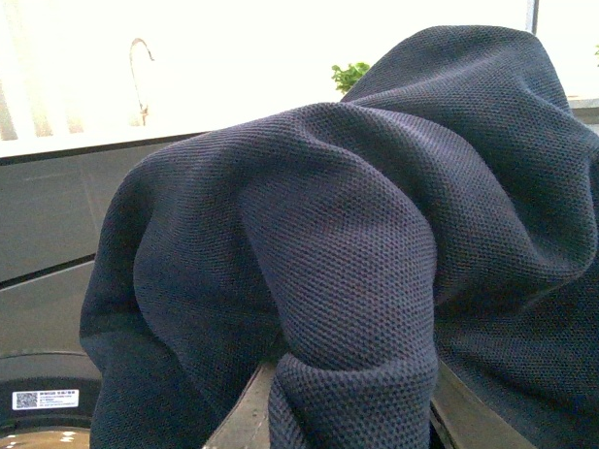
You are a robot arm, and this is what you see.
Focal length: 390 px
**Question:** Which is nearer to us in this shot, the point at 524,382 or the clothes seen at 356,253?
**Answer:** The clothes seen at 356,253 is nearer.

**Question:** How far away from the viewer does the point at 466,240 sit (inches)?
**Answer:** The point at 466,240 sits about 2.9in away.

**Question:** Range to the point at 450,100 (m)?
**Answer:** The depth is 0.086m.

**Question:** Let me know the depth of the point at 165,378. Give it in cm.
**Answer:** 10.6cm from the camera.

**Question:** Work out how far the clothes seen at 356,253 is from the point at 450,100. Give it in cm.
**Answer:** Around 4.6cm, point to point.

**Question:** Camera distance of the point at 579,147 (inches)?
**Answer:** It's about 3.2in away.

